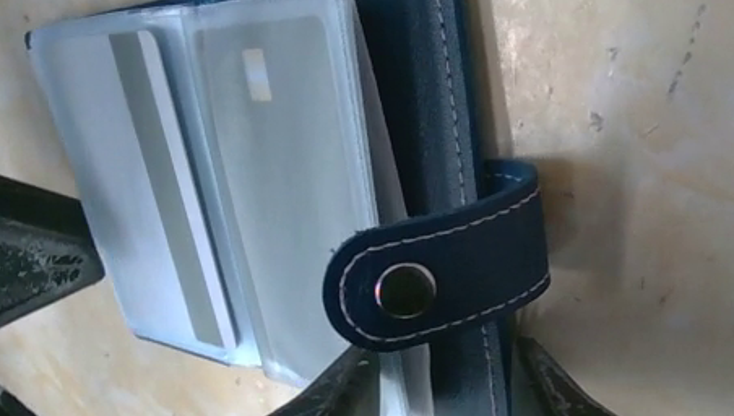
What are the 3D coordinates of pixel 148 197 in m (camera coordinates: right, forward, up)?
(-0.056, 0.193, 0.002)

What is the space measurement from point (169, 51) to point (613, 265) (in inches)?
4.30

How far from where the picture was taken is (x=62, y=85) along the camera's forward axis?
0.201 m

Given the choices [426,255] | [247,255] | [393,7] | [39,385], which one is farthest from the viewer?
[39,385]

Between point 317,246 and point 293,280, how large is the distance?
0.049 ft

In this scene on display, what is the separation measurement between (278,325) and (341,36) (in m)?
0.076

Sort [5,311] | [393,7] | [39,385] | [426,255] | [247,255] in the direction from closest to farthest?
[426,255] < [393,7] < [247,255] < [5,311] < [39,385]

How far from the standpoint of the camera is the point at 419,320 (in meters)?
0.108

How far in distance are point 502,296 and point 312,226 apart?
0.053m

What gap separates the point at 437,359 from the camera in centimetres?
14.6

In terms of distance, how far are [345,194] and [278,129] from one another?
0.070ft

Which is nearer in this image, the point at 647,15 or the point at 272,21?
the point at 647,15

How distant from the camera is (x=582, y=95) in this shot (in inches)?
4.73

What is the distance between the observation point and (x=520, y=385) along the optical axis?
0.402ft

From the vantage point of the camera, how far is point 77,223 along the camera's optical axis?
0.230 m

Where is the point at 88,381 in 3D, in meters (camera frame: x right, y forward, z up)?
(-0.116, 0.308, -0.073)

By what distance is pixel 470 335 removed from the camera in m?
0.137

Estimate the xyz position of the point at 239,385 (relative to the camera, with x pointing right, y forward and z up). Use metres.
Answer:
(-0.040, 0.229, -0.057)

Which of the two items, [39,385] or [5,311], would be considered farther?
[39,385]

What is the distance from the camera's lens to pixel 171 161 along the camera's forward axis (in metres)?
0.182

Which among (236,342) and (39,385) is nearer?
(236,342)

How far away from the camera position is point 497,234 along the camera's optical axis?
111 millimetres

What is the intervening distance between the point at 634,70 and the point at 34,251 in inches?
6.42
